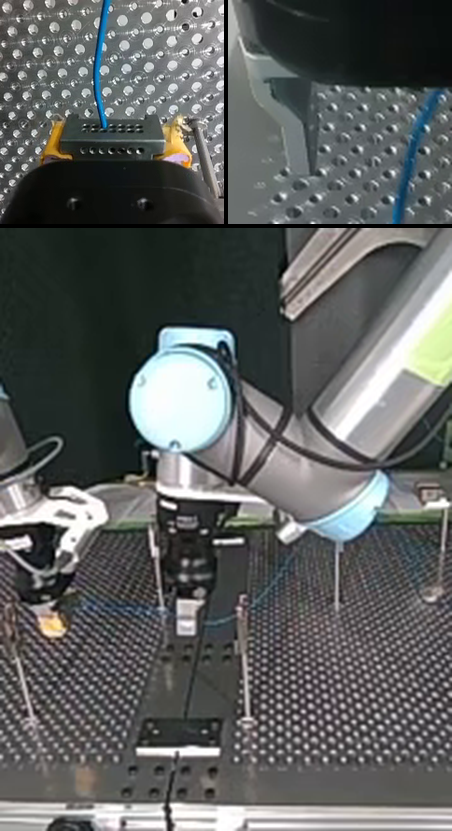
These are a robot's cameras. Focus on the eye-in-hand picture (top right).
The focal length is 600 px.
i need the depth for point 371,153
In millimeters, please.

358 mm.

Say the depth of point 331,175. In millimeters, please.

345 mm.

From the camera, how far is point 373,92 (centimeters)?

40.5 cm.

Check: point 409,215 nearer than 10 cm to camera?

Nope.

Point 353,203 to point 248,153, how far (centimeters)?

7.6 cm.

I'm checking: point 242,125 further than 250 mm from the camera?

Yep.

